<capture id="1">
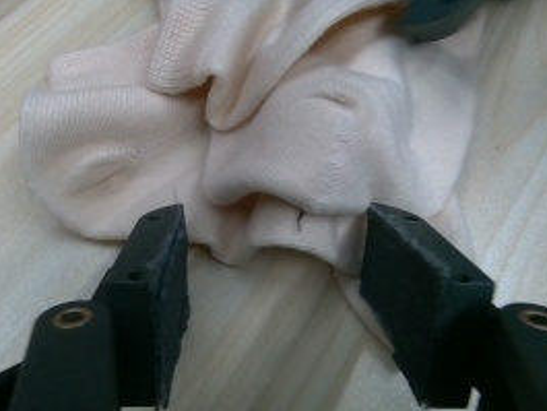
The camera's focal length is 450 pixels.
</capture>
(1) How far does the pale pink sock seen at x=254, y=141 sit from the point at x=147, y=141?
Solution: 0.028 m.
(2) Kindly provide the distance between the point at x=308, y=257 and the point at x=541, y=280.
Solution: 0.062 m.
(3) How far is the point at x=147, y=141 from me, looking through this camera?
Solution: 0.097 m.
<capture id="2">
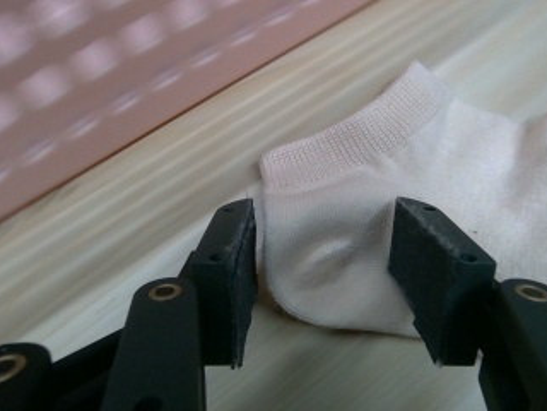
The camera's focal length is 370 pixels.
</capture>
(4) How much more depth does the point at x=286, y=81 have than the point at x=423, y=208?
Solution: 0.057 m.
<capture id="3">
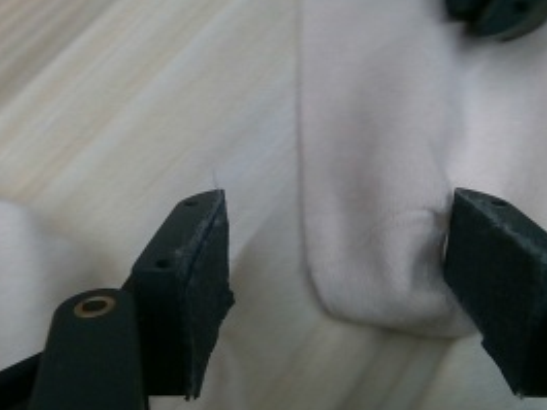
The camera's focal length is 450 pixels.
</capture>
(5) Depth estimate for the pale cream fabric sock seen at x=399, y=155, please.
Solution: 0.109 m.
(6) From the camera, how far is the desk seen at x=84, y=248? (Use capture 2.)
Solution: 0.126 m.
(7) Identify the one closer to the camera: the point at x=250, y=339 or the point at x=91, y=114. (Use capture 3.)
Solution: The point at x=250, y=339.
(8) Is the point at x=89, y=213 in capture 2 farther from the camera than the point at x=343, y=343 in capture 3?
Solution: Yes.
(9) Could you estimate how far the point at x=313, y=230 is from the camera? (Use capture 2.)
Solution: 0.102 m.
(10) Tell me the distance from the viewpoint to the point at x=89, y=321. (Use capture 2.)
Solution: 0.116 m.
